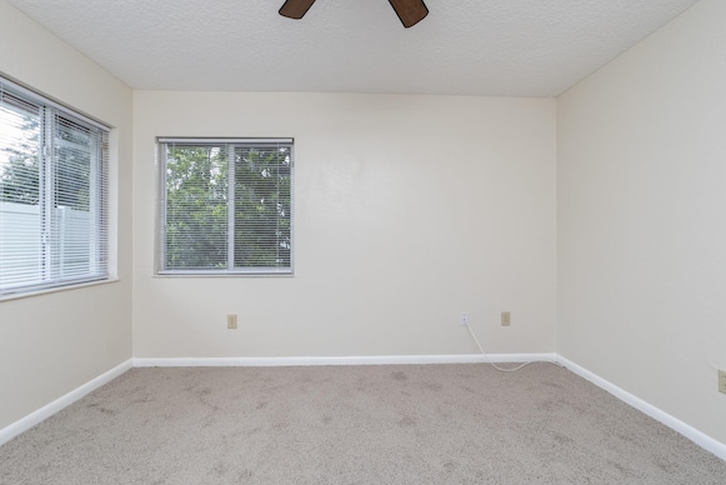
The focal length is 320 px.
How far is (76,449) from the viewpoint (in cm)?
159

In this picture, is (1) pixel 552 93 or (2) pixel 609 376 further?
(1) pixel 552 93

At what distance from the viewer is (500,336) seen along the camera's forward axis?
2.76 m

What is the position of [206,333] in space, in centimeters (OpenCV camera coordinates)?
(-129, 75, 264)

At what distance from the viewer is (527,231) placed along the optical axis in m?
2.77

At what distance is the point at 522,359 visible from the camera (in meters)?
2.75

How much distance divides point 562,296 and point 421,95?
81.3 inches

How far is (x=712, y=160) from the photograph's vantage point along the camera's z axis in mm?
1619

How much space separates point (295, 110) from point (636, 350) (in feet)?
9.71

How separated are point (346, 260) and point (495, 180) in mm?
1439

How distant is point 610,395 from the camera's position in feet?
7.08

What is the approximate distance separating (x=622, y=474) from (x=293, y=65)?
292cm

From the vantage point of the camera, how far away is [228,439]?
167 cm

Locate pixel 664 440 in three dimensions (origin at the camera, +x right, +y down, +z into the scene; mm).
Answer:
(1567, 1032, 1676)

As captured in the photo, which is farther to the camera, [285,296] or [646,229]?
[285,296]

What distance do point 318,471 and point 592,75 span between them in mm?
3077

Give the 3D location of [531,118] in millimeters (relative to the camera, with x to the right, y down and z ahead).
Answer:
(1441, -1060, 2764)

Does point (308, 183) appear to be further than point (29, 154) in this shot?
Yes

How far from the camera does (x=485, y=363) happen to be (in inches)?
107

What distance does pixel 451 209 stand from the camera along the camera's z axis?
8.99ft

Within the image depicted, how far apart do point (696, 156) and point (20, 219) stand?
144 inches

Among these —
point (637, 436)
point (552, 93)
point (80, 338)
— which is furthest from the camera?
point (552, 93)

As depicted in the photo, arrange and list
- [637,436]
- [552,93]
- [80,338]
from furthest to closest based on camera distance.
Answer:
[552,93] > [80,338] > [637,436]
